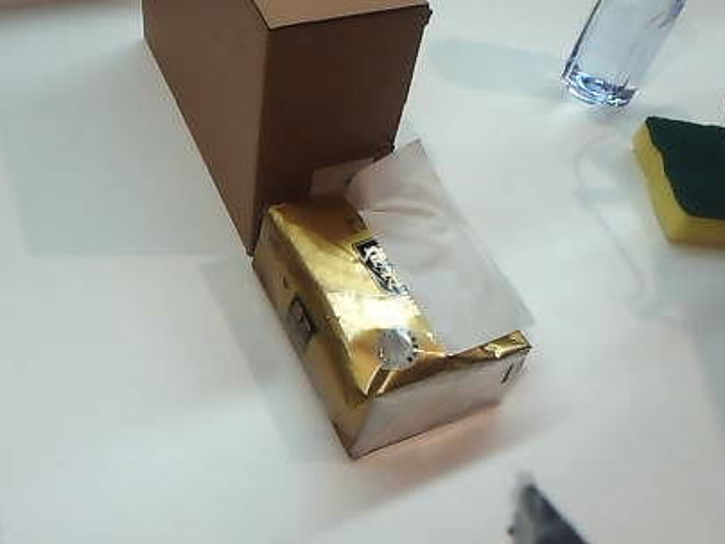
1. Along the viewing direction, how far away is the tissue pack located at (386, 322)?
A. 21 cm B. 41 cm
B.
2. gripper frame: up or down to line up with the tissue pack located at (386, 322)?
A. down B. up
A.
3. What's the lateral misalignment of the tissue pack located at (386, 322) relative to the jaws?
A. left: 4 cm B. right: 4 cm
B.
